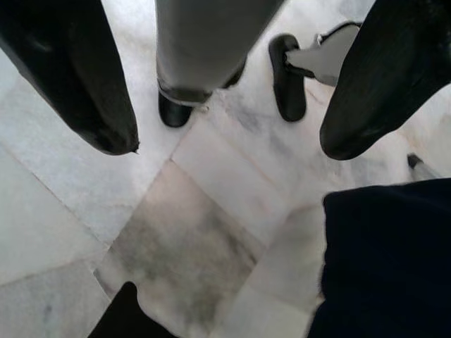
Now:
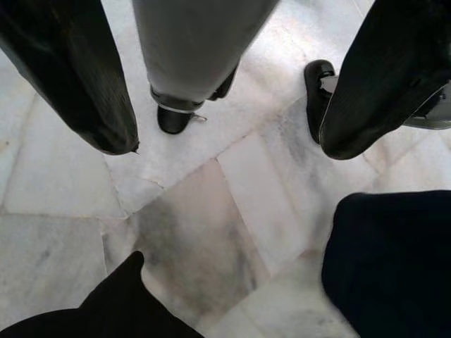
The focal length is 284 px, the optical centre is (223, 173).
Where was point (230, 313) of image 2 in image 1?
[241, 293]
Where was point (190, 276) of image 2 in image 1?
[191, 275]
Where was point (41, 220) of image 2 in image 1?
[29, 282]
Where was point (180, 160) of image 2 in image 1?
[136, 174]
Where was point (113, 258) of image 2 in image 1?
[113, 287]
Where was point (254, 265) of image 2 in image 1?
[247, 243]
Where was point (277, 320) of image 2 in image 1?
[286, 282]
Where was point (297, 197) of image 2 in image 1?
[265, 165]
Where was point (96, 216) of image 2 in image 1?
[79, 258]
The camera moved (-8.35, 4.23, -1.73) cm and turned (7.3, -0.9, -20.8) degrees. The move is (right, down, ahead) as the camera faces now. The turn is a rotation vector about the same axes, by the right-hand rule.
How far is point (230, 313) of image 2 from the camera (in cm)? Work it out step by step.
Same point in image 1: (241, 293)
Lens distortion: small
With the camera's turn undone = (241, 293) rotated by (-7.3, 0.9, 20.8) degrees = (193, 337)
Shift in x = 193 - 230 = -37 px
Pixels from centre = 193 - 223 = -30 px
Depth = (focal length * move right - pixels from centre * move ahead) / shift = (284 * (-8.35) - (-30) * (-1.73)) / (-37) = (-2371.4 - 51.9) / (-37) = -2423.3 / (-37) = 65.5 cm
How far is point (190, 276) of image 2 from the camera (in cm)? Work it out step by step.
Same point in image 1: (191, 275)
Lens distortion: small
With the camera's turn undone = (191, 275) rotated by (-7.3, 0.9, 20.8) degrees = (151, 298)
Shift in x = 151 - 190 = -39 px
Pixels from centre = 151 - 223 = -72 px
Depth = (focal length * move right - pixels from centre * move ahead) / shift = (284 * (-8.35) - (-72) * (-1.73)) / (-39) = (-2371.4 - 124.56) / (-39) = -2495.96 / (-39) = 64.0 cm
